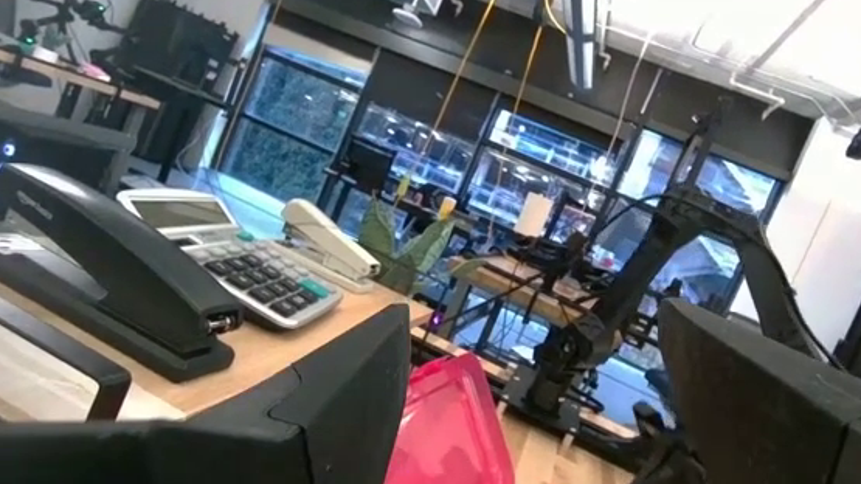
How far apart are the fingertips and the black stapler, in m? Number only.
0.232
